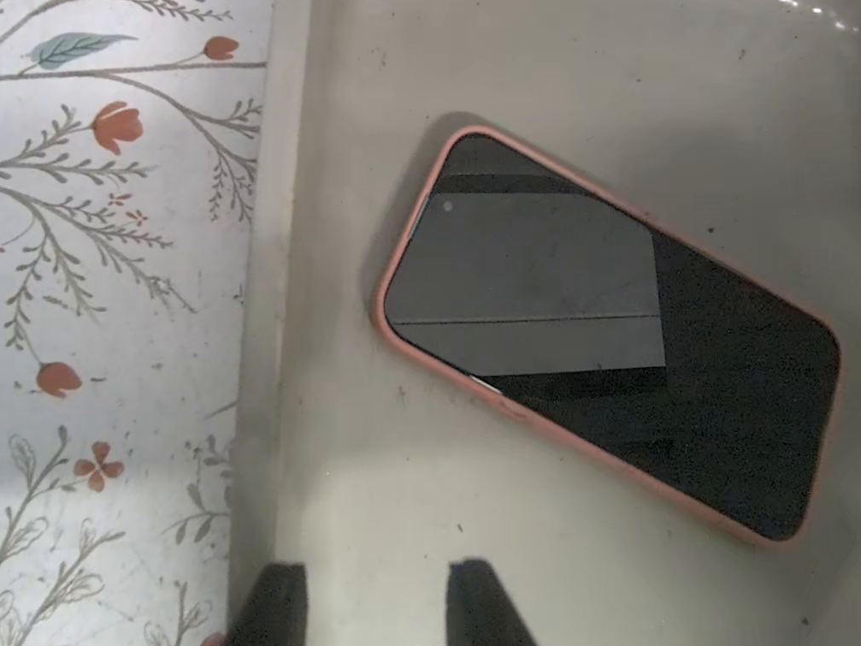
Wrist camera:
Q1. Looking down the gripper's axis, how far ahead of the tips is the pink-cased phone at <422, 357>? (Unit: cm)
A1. 7.7

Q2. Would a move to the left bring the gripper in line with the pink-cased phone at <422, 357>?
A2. No.

